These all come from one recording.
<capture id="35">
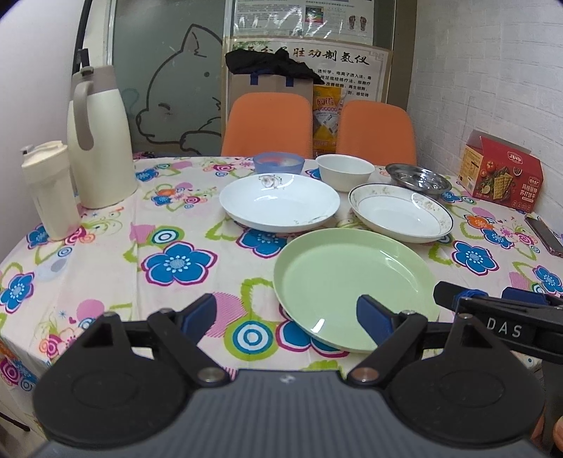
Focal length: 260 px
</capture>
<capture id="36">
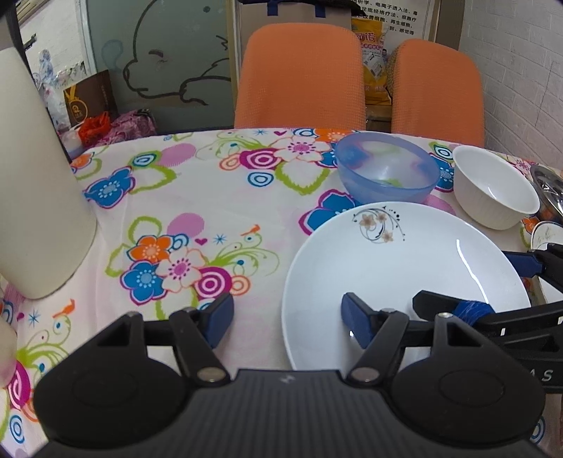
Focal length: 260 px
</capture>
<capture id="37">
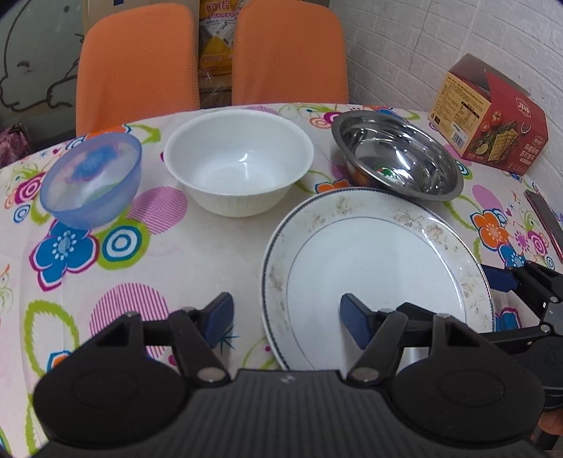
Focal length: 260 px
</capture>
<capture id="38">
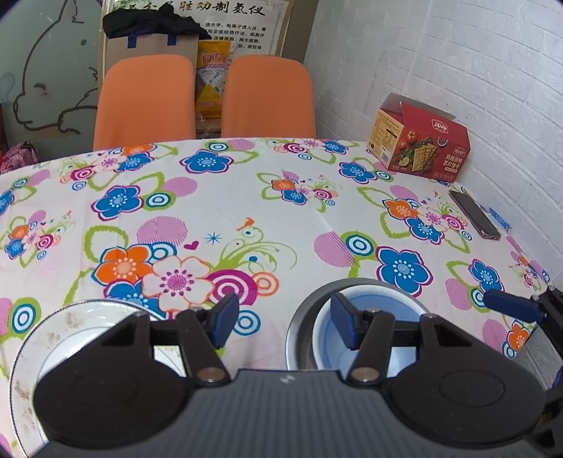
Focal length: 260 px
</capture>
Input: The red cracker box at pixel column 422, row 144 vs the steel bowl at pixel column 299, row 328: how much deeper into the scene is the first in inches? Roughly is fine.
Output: The depth of the red cracker box at pixel column 422, row 144 minus the depth of the steel bowl at pixel column 299, row 328 comes out to 13 inches.
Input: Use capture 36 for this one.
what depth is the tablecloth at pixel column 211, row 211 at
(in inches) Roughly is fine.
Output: The camera's distance to the tablecloth at pixel column 211, row 211 comes out to 9 inches.
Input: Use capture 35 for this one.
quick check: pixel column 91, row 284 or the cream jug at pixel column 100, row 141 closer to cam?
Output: Depth-wise, of pixel column 91, row 284 and the cream jug at pixel column 100, row 141, the nearer is pixel column 91, row 284.
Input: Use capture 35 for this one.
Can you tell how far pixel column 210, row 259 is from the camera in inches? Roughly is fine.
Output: Along the camera's viewing axis, pixel column 210, row 259 is 12 inches out.
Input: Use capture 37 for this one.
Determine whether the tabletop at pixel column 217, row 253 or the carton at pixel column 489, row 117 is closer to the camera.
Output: Looking at the tabletop at pixel column 217, row 253 and the carton at pixel column 489, row 117, what sits nearer the lens is the tabletop.
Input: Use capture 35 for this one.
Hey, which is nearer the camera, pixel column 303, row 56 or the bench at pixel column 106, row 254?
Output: Of the bench at pixel column 106, row 254 and pixel column 303, row 56, the one nearer the lens is the bench at pixel column 106, row 254.
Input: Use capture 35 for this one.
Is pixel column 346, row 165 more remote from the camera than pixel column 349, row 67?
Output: No
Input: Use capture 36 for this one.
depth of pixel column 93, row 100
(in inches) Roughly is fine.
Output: Pixel column 93, row 100 appears at a camera distance of 36 inches.
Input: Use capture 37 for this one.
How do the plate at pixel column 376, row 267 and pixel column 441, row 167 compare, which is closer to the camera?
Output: Looking at the plate at pixel column 376, row 267 and pixel column 441, row 167, the camera sits closer to the plate at pixel column 376, row 267.
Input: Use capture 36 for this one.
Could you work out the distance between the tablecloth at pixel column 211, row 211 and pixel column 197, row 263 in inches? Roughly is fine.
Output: The distance of the tablecloth at pixel column 211, row 211 from pixel column 197, row 263 is about 2 inches.
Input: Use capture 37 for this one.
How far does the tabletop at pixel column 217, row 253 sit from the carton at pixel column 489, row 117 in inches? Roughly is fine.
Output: In the real scene, the carton at pixel column 489, row 117 and the tabletop at pixel column 217, row 253 are separated by 16 inches, point to point.
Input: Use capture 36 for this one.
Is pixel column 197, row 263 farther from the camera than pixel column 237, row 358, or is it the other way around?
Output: Checking pixel column 197, row 263 against pixel column 237, row 358, the farther from the camera turns out to be pixel column 197, row 263.
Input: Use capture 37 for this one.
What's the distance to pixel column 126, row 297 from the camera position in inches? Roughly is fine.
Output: Pixel column 126, row 297 has a depth from the camera of 6 inches.
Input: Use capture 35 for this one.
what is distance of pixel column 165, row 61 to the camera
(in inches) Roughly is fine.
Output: From the lens, pixel column 165, row 61 is about 48 inches away.
